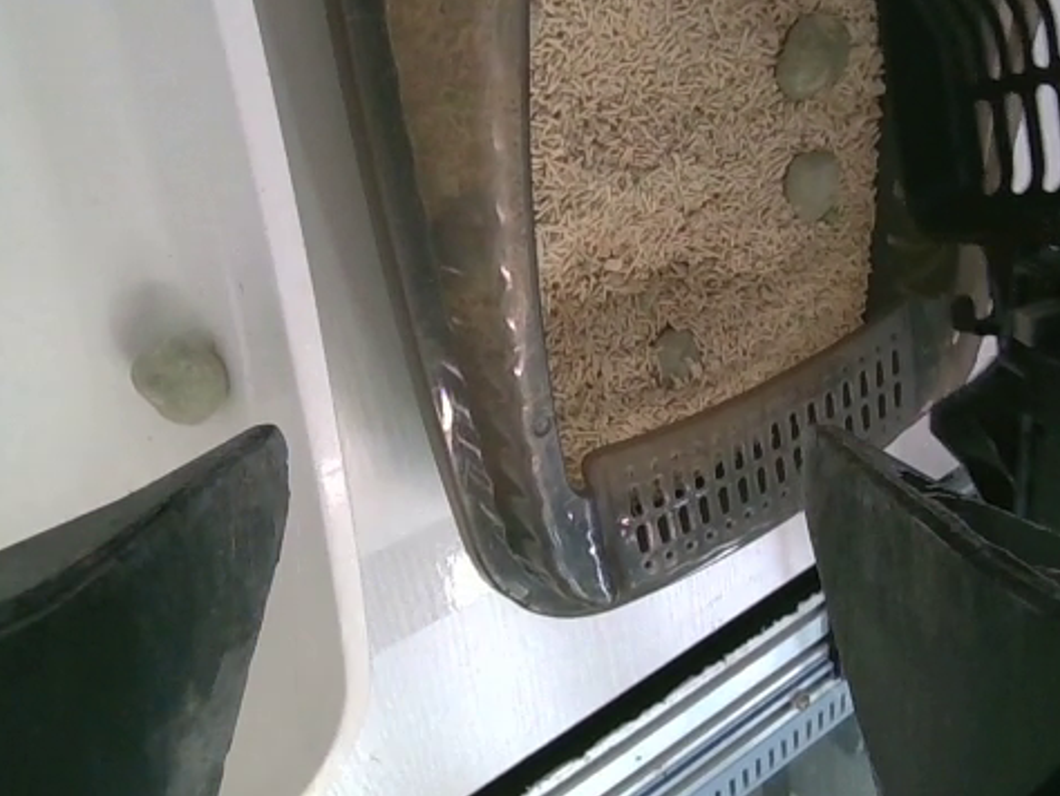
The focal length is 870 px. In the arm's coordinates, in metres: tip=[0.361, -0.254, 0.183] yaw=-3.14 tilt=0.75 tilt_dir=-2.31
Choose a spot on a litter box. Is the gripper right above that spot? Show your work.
Litter box: at (674, 497)
Spot straight below the gripper: (272, 250)
Gap right in the picture ~ 0.118 m
Gap up in the picture ~ -0.097 m
Picture right, in the arm's axes = (cos(yaw), sin(yaw)) = (cos(-3.14), sin(-3.14)) = (-1.000, -0.002)
Picture up, in the arm's axes = (-sin(yaw), cos(yaw)) = (0.002, -1.000)
Move = gap right * picture right + gap up * picture up = 0.118 * (-1.000, -0.002) + (-0.097) * (0.002, -1.000) = (-0.118, 0.097) m
Target = tip + move = (0.361, -0.254) + (-0.118, 0.097) = (0.243, -0.157) m
Length of the move = sqrt((-0.118)**2 + 0.097**2) = 0.153 m
Lined up (within 0.02 m)? 0.153 >= 0.02, so no
